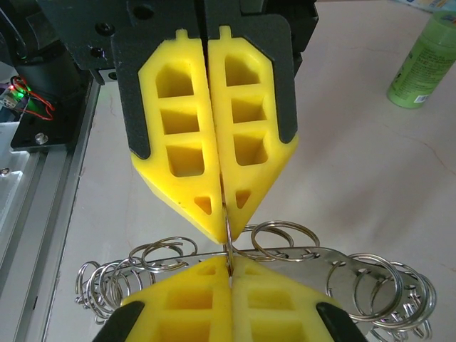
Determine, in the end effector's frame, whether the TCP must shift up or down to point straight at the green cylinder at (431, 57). up
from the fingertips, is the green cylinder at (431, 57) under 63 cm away yes
